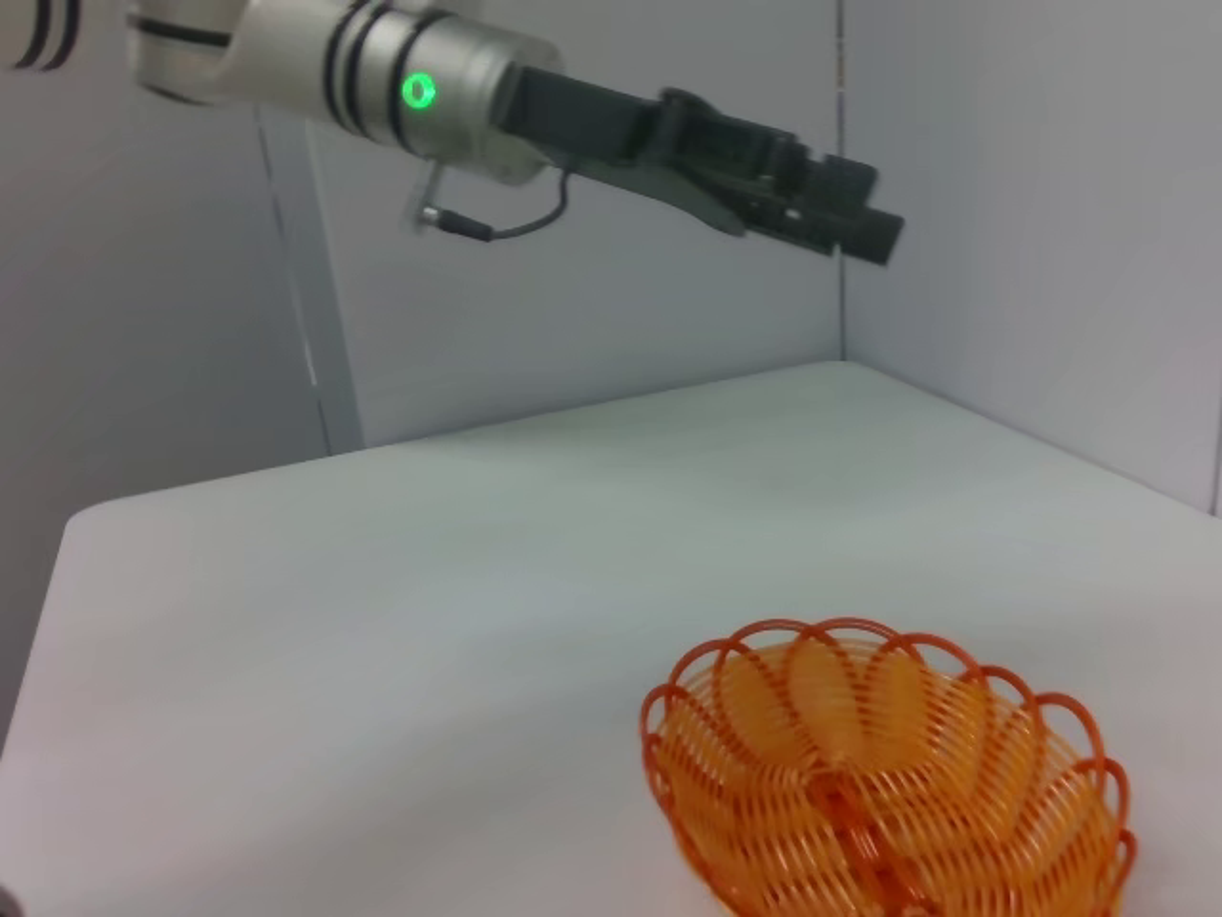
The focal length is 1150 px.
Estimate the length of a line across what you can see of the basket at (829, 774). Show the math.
Actual size ≈ 13.9 cm
Edges: (646, 767), (1121, 767)
Size in pixels = 1121 - 646 = 475 px
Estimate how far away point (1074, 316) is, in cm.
67.7
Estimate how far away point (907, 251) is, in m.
0.837
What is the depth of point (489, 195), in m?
0.826
